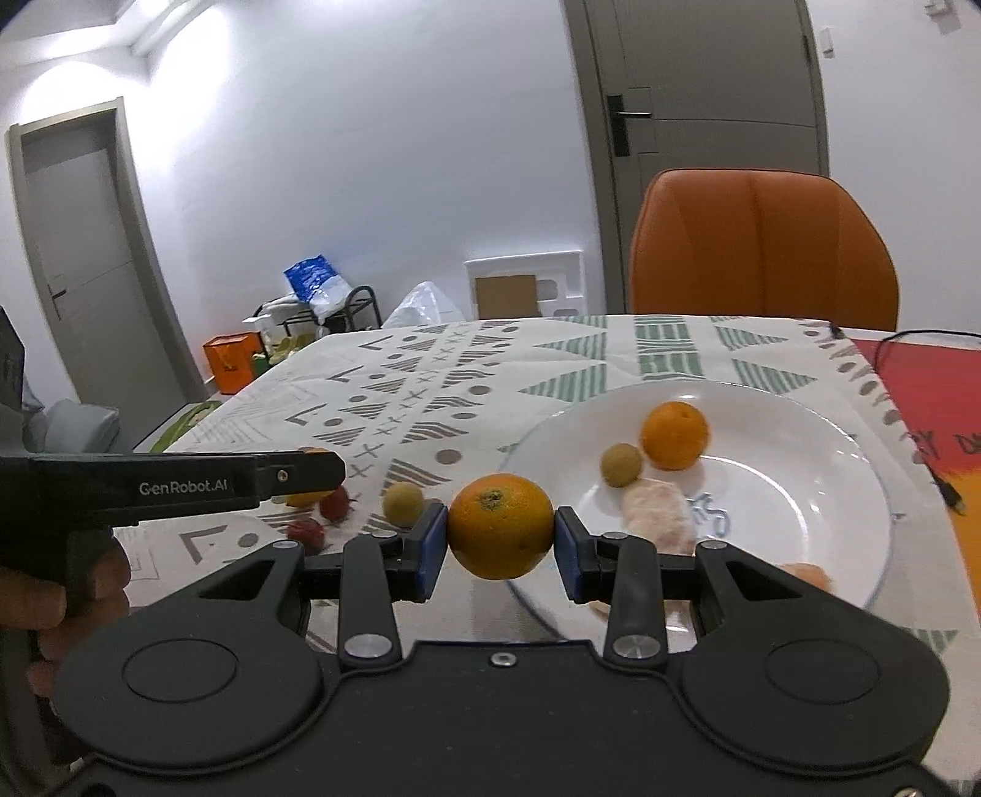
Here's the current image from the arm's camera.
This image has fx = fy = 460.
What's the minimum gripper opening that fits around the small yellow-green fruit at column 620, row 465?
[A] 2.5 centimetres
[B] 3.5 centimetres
[A] 2.5 centimetres
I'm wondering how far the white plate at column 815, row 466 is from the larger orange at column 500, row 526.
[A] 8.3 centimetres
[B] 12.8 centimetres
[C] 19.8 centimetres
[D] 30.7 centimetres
[C] 19.8 centimetres
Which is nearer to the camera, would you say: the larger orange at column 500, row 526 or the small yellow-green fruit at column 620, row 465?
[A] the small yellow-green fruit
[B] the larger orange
[B] the larger orange
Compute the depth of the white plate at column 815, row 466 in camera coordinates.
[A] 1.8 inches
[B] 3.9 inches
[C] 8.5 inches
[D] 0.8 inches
[C] 8.5 inches
